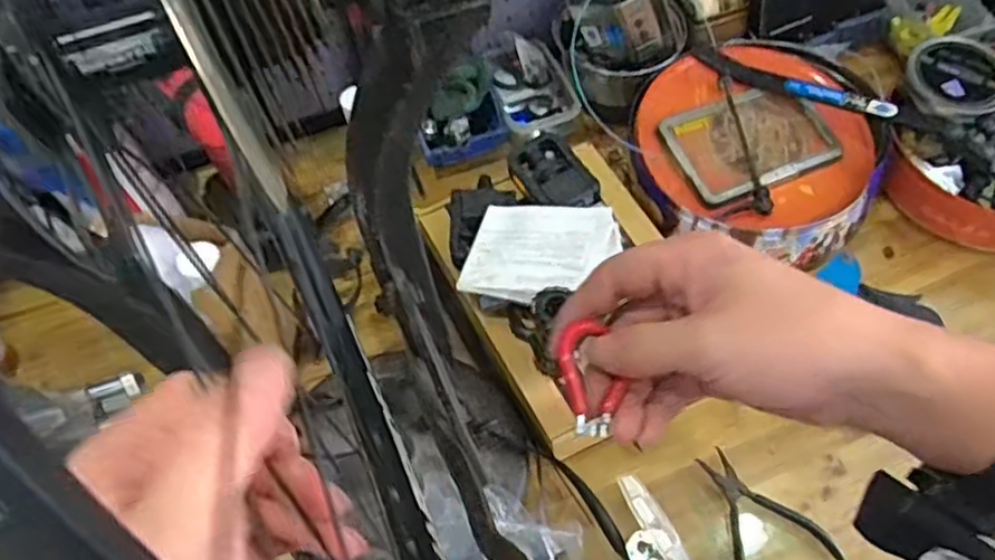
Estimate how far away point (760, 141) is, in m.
0.81
